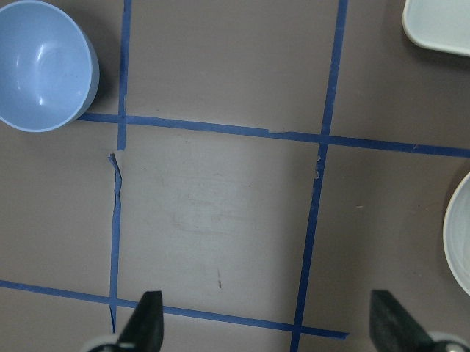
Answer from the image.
Q1. Give the two-axis move, ignoring depth, that centers the gripper on the blue bowl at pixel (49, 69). In centimetres, please. Round it. Write numbers in words.
A1. left: twenty-four centimetres, up: sixteen centimetres

Q2. How far must I push the gripper forward so the fingertips line up with the blue bowl (centimetres)? Round it. Write numbers in words.
A2. twenty-six centimetres

